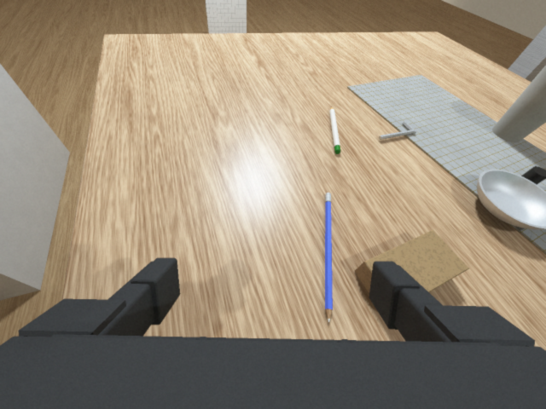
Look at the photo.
- How far do I need to slide sideways to line up with the hex key? Report lengths in cm. Answer in JSON. Count right as positive.
- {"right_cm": 20.3}
- What distance separates the cap from the camera? Report lengths in cm. Answer in JSON.
- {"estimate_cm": 31.3}
- Which horizontal and vertical shift centers the end effector on the cap? Report lengths in cm. Answer in JSON. Count right and up as positive.
- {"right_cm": 35.2, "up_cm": 2.8}
